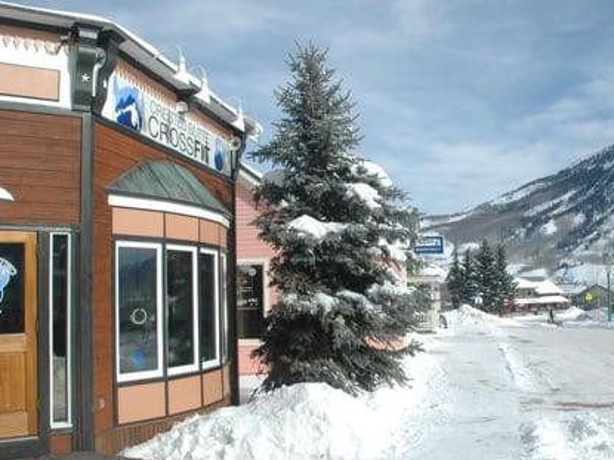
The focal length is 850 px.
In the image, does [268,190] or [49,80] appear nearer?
[49,80]

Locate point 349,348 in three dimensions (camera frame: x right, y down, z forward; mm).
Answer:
(645, 1778, 12748)

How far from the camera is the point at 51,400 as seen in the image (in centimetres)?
922

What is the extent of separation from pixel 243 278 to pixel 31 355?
10.7 m

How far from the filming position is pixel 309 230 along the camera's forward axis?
12.5m

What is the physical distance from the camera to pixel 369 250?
13005mm

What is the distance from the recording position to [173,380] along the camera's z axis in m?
11.0

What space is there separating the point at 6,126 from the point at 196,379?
4.23 meters

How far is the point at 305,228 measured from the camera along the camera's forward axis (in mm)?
12493

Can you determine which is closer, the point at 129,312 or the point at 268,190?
the point at 129,312

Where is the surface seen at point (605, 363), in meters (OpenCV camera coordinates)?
(8.38, 3.73, 23.55)

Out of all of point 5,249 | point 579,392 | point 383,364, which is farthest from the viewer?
point 579,392

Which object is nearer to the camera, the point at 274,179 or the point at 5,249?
the point at 5,249

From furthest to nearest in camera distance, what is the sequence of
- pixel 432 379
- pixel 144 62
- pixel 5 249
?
pixel 432 379 → pixel 144 62 → pixel 5 249

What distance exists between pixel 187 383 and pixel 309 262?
103 inches

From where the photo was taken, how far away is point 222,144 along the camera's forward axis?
14.2 metres

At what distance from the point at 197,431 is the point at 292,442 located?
1.23 meters

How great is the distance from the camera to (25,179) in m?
9.39

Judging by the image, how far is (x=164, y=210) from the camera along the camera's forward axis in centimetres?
1101

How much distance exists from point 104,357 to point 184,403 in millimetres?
1715

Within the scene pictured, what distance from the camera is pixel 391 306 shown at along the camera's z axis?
42.6 ft

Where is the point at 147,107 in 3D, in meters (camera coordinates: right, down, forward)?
(-2.11, -1.62, 11.33)

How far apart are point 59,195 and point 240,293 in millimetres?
10533
